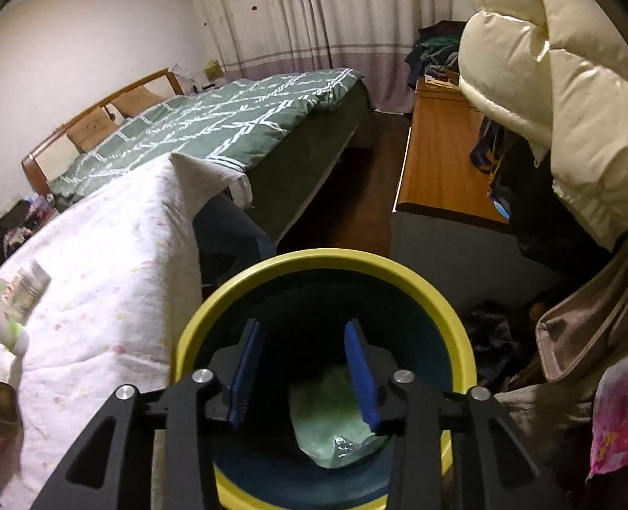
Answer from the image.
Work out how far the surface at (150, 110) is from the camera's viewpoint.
~1822 mm
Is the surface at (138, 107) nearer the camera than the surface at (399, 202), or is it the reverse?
The surface at (399, 202)
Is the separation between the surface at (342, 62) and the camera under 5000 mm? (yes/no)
Yes
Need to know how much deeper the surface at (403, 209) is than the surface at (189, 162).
~144 mm
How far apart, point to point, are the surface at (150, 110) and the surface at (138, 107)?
~210 mm
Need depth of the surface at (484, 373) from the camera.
~452 mm
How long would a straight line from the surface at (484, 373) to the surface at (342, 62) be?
~2853 mm
